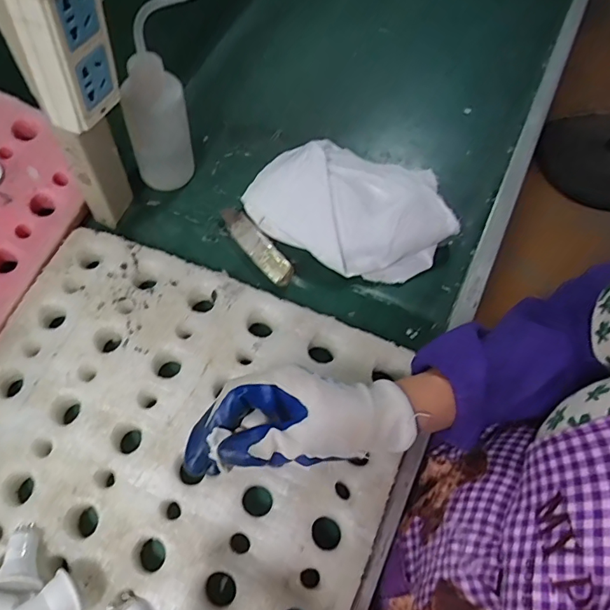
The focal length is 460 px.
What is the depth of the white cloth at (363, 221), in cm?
49.0
